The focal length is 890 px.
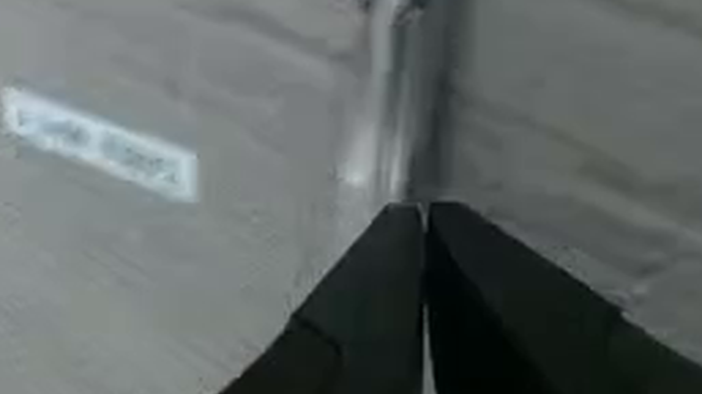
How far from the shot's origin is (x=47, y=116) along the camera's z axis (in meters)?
0.15

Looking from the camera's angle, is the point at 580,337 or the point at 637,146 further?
the point at 637,146

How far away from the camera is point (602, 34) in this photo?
0.311ft

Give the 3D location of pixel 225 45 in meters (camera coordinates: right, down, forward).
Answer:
(-0.018, -0.022, 0.125)

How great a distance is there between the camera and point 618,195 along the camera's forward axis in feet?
0.33

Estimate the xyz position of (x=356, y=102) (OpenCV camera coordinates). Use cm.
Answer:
(0.1, -1.3, 11.6)

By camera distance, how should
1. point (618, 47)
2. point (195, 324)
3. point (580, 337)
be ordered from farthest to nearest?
point (195, 324) → point (618, 47) → point (580, 337)

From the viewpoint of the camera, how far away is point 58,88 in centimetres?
14.9

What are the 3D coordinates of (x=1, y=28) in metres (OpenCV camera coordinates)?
(-0.062, -0.030, 0.152)

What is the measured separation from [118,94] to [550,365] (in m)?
0.10

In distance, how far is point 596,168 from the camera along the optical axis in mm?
101

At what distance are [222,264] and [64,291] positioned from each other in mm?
43

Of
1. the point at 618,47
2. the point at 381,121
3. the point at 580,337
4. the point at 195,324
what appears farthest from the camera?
the point at 195,324

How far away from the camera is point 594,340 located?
7.1 cm

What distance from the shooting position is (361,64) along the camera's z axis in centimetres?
11.3

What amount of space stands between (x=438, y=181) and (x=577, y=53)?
0.083ft

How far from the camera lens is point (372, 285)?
81 mm

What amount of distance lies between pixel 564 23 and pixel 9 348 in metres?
0.14

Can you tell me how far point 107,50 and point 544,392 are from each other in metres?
0.10

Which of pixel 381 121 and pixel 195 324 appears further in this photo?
pixel 195 324

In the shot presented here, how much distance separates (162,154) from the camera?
0.459 feet

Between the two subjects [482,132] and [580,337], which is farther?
[482,132]
